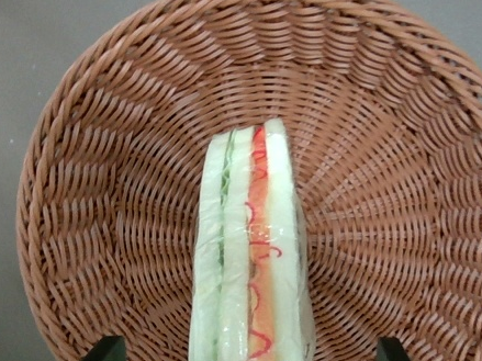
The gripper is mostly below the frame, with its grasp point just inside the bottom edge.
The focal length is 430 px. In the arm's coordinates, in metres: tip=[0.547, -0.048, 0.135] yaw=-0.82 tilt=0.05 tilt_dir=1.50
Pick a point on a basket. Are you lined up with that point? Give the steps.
Basket: at (458, 157)
Going straight down, the gripper lands at: (259, 325)
Gap right in the picture ≈ 0.112 m
Gap up in the picture ≈ 0.069 m
Picture right, in the arm's axes = (cos(yaw), sin(yaw)) = (cos(-0.82), sin(-0.82)) = (0.682, -0.731)
Picture up, in the arm's axes = (-sin(yaw), cos(yaw)) = (0.731, 0.682)
Move = gap right × picture right + gap up × picture up = 0.112 × (0.682, -0.731) + 0.069 × (0.731, 0.682) = (0.127, -0.035) m
Target = tip + move = (0.547, -0.048) + (0.127, -0.035) = (0.674, -0.083) m
Length of the move = √(0.127² + (-0.035)²) = 0.132 m
Lined up (within 0.02 m)? 0.132 ≥ 0.02, so no
